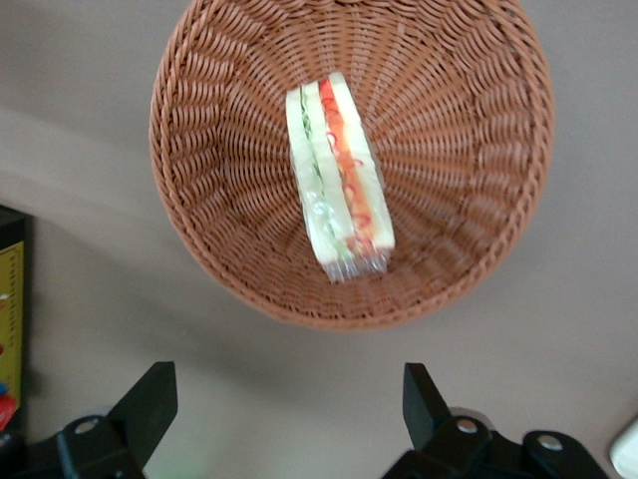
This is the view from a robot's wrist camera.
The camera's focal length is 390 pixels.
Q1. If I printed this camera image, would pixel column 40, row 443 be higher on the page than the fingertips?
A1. No.

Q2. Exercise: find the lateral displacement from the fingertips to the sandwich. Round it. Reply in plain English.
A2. Compared with the fingertips, the sandwich sits off to the side by 2 cm right.

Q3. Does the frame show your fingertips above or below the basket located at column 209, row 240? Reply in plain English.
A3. The fingertips appear below the basket located at column 209, row 240 in the frame.

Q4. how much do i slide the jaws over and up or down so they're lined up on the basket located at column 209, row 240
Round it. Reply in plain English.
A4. Aiming the tool tip at the basket without moving forward requires 8 cm left and 3 cm up.

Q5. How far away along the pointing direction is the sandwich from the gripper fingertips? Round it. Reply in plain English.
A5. To be level with the sandwich, the gripper must still advance 10 cm.

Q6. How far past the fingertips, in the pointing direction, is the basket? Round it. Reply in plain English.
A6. The approach-axis offset between the TCP and the basket is 17 cm.

